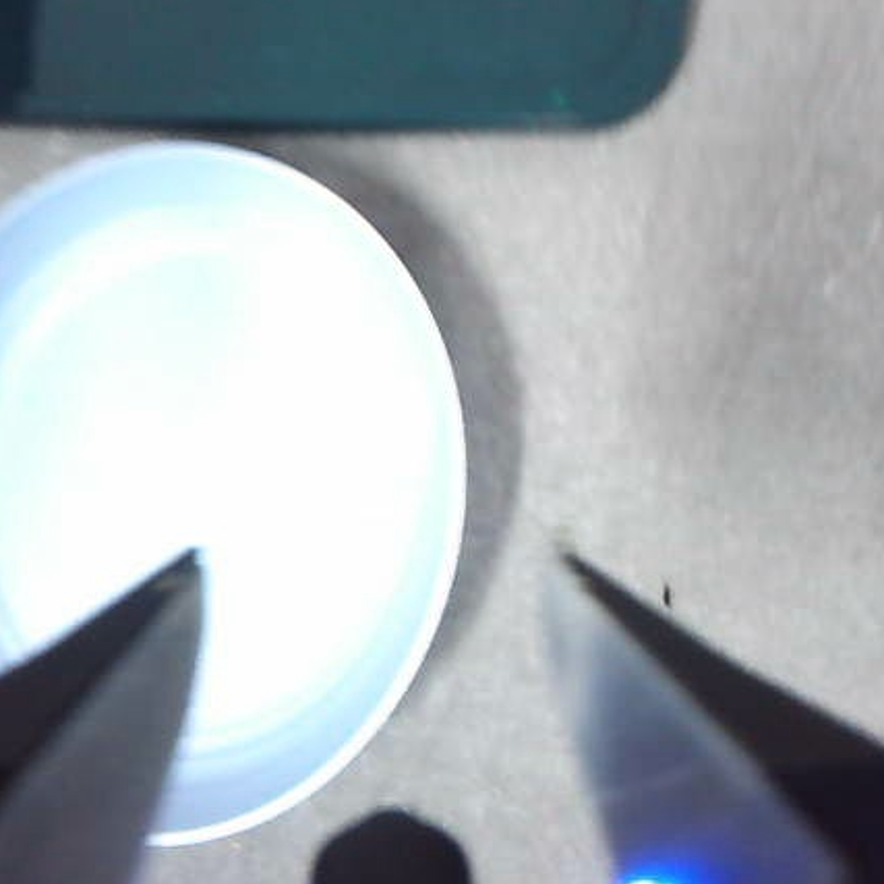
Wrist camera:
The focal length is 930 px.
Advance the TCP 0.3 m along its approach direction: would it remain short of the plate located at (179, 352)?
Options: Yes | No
No

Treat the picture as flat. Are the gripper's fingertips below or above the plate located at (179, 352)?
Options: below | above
below

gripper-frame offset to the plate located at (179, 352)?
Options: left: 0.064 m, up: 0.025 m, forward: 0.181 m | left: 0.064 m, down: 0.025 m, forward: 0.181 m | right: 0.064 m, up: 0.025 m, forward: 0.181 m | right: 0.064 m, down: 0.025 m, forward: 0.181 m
left: 0.064 m, down: 0.025 m, forward: 0.181 m

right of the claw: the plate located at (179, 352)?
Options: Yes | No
No

